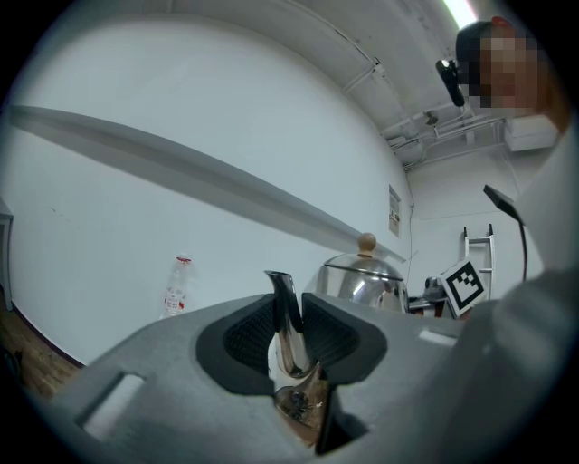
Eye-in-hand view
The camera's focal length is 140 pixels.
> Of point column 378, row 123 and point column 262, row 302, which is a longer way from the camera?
point column 378, row 123
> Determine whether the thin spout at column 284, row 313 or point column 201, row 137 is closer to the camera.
the thin spout at column 284, row 313
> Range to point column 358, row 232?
around 31.8 inches
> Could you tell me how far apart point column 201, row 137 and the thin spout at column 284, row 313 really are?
around 22.5 inches
